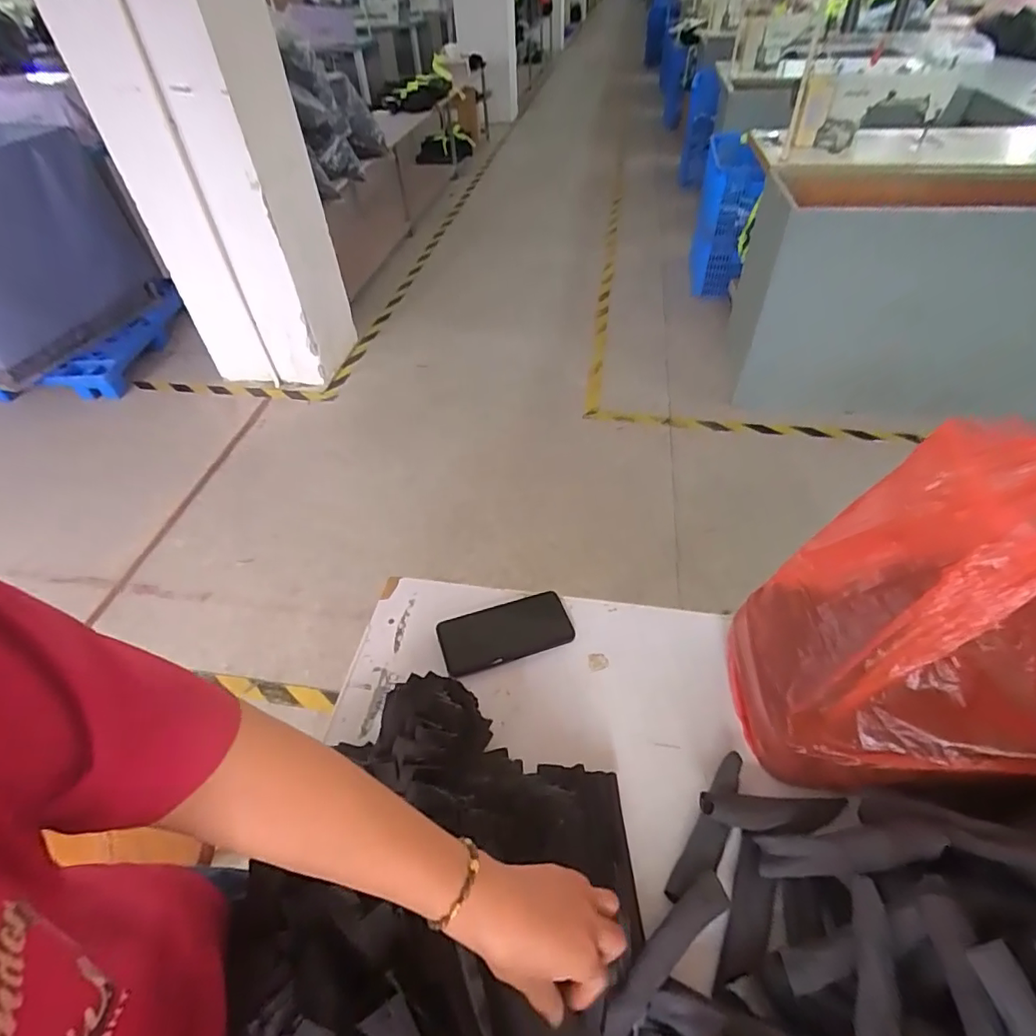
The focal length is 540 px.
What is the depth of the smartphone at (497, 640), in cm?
69.0
